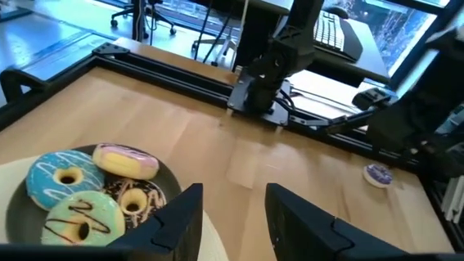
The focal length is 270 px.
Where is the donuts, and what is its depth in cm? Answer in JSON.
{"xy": [92, 196], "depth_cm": 26.9}
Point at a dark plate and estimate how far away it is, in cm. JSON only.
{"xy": [20, 214], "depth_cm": 29.0}
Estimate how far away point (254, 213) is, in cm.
37.7
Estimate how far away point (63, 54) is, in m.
2.278
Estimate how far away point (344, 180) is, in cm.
47.1
